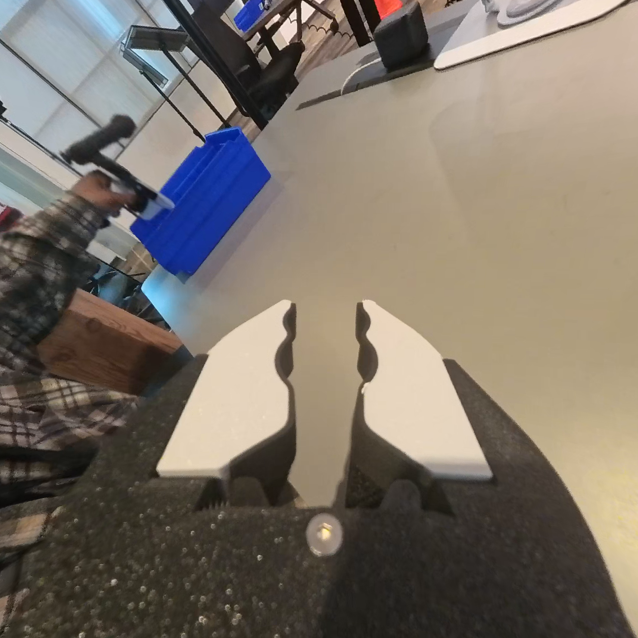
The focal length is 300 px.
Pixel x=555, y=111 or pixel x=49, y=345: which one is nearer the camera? Pixel x=555, y=111
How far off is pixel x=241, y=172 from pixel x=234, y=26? 206.9 inches
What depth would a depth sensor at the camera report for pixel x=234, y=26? 166.4 inches
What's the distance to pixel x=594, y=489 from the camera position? 6.0 inches
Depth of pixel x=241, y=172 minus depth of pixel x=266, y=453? 20.7 inches
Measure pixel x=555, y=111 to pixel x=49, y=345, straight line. 39.1 inches
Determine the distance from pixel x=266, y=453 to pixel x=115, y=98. 221.4 inches
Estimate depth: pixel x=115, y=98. 161.5 inches
